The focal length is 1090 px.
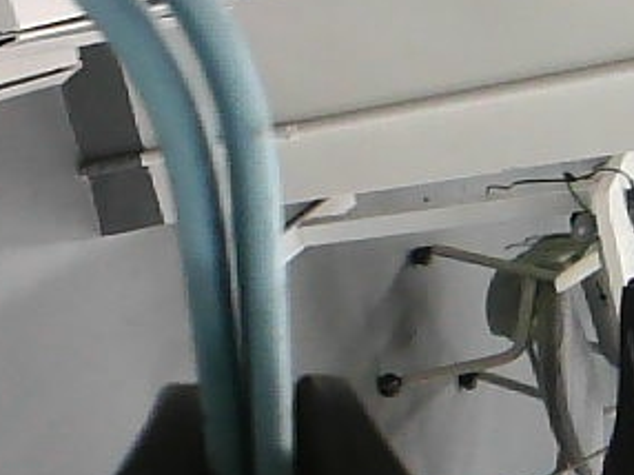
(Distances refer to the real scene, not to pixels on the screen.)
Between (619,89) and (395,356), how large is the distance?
1430 mm

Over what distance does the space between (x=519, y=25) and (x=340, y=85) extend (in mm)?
247

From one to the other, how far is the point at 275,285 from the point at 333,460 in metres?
0.016

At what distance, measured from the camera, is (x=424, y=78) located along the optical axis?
1409 mm

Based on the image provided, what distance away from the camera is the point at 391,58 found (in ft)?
4.631

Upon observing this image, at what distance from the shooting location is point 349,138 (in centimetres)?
146.8

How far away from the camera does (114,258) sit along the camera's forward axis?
1.689 metres

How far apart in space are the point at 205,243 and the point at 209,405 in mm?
14

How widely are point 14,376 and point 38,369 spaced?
0.164 ft

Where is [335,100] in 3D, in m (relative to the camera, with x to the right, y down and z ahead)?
(0.025, -0.182, 1.458)

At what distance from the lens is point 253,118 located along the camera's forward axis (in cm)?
9.5

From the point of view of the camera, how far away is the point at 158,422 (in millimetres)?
104

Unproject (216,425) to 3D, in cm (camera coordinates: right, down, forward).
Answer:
(-0.9, 1.7, 9.8)

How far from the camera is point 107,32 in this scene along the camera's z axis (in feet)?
0.345

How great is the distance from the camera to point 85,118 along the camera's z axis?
5.190 ft

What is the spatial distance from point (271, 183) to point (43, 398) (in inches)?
57.65

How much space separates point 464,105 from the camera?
1.396 meters

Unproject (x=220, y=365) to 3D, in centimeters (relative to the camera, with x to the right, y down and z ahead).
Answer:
(-0.9, 1.1, 9.9)
